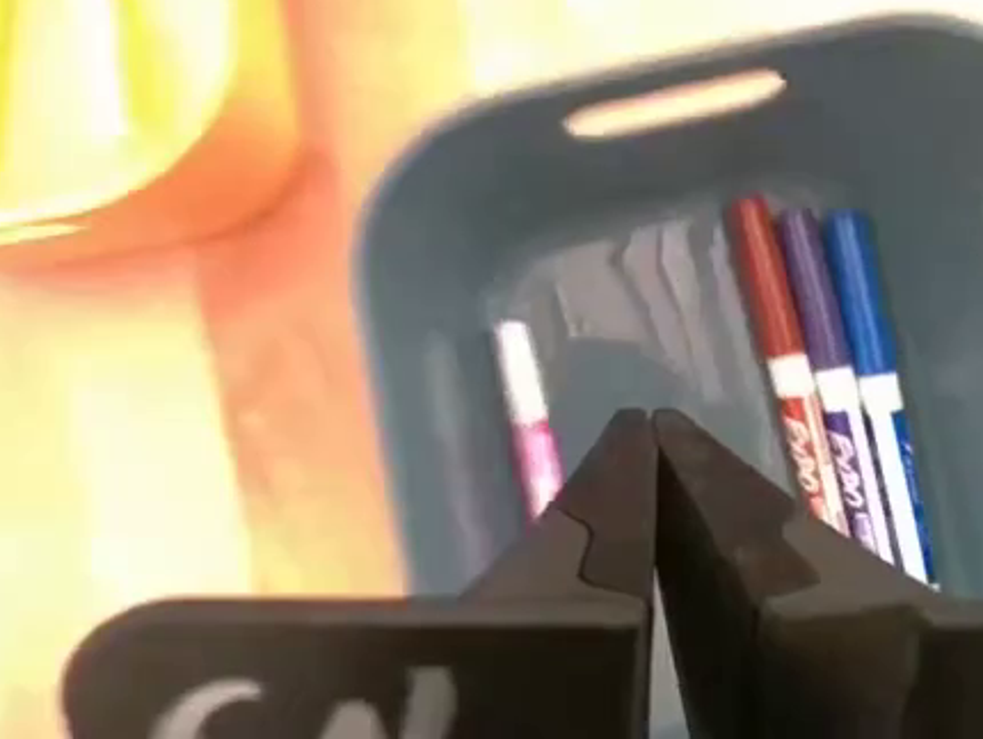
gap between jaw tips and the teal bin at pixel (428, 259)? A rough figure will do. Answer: 8 cm.
